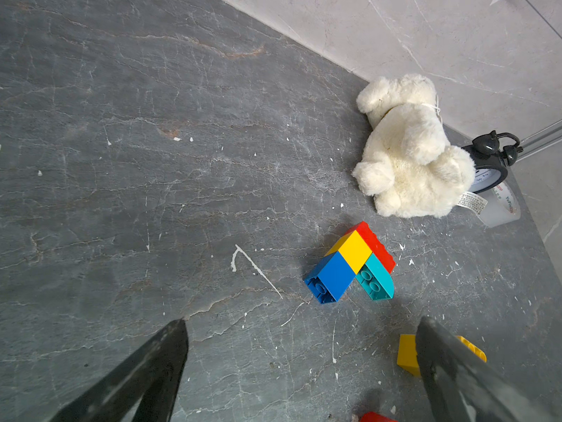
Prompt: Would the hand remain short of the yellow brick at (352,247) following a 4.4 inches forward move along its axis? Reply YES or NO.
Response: YES

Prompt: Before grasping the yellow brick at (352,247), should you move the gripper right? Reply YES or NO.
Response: YES

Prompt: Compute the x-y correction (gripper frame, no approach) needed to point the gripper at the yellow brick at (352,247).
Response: 2.3 inches to the right, then 3.0 inches down

